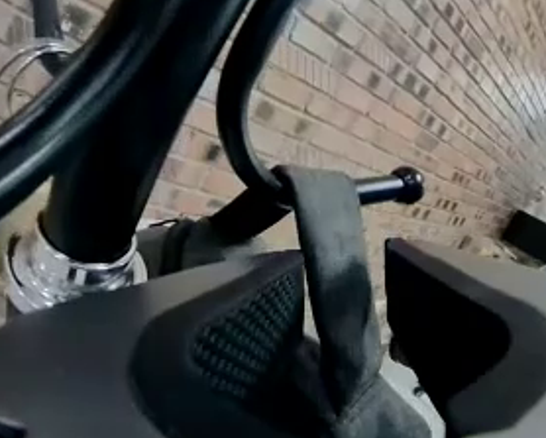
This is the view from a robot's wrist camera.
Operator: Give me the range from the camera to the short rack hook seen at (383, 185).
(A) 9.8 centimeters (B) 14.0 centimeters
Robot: (B) 14.0 centimeters
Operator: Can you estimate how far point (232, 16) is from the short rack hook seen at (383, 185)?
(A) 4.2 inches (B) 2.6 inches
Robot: (A) 4.2 inches
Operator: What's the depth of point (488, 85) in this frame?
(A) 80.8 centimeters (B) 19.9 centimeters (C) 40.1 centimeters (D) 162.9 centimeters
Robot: (A) 80.8 centimeters
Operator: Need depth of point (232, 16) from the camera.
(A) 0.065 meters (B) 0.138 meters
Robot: (A) 0.065 meters
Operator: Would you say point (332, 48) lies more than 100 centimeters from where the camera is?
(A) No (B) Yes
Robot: (A) No
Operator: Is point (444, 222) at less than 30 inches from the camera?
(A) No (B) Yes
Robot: (A) No
